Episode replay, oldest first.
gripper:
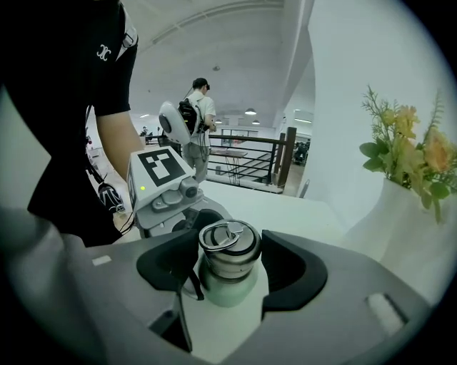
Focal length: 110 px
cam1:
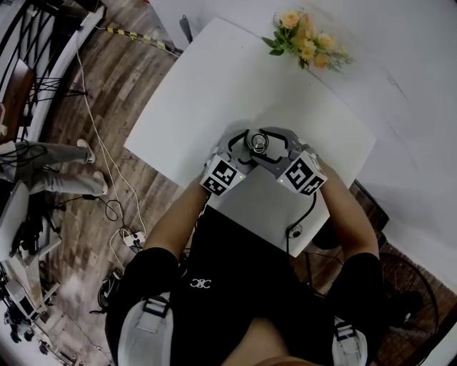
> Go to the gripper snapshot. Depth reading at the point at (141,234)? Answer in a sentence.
Seen from the camera, the point at (141,234) lies at a depth of 110 millimeters.
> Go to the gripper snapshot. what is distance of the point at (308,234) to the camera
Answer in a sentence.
The scene depth at the point at (308,234) is 239 millimeters.
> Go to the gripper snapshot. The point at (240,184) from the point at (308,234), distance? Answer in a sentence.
The point at (240,184) and the point at (308,234) are 1945 millimeters apart.
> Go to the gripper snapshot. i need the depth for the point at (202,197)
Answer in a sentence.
From the lens, the point at (202,197) is about 178 millimeters away.
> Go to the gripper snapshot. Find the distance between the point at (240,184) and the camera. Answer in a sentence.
As far as I can tell, the point at (240,184) is 2183 millimeters from the camera.
